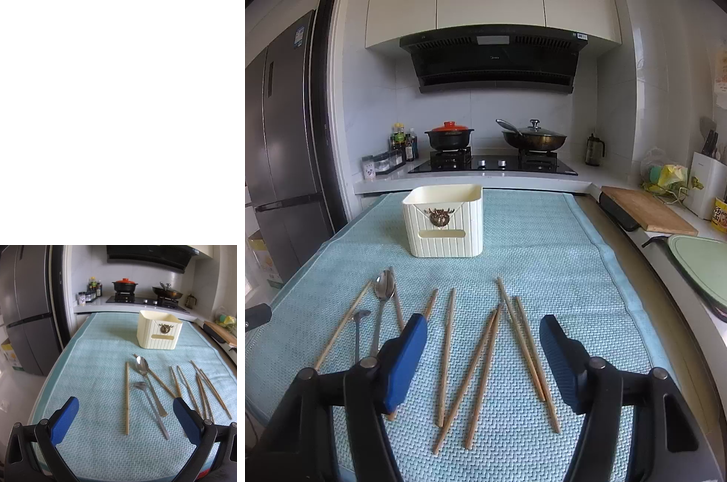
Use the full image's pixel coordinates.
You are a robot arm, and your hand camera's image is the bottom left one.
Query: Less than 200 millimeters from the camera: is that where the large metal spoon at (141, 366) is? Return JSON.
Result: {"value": false}
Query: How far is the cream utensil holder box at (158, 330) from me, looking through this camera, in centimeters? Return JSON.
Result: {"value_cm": 38.1}
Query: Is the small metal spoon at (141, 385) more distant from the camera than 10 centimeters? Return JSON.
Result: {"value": true}
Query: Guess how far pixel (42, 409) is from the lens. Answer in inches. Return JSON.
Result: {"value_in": 9.0}
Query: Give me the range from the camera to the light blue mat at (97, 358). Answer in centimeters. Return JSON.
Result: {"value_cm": 39.1}
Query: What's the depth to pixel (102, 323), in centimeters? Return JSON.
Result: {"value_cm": 62.9}
